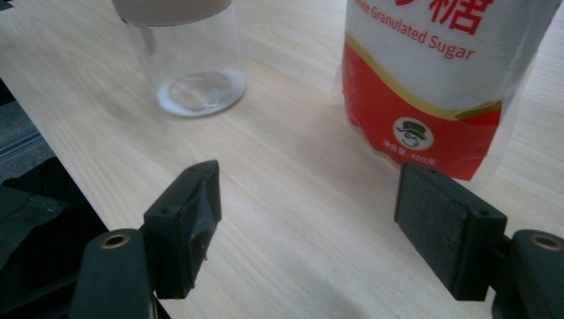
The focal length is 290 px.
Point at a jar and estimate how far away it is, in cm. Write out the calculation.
Pixel: (189, 60)
Endpoints: (141, 62), (240, 43)
Span in the image = √((240 - 141)² + (62 - 43)²) = 101 px
Real span ≈ 7.4 cm
Distance = focal length × real span / span in the image = 290 × 7.4 / 101 = 21.2 cm
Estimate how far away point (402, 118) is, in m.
0.161
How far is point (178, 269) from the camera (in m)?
0.068
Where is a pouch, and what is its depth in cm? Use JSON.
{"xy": [440, 80], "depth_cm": 13.2}
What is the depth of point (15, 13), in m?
0.407
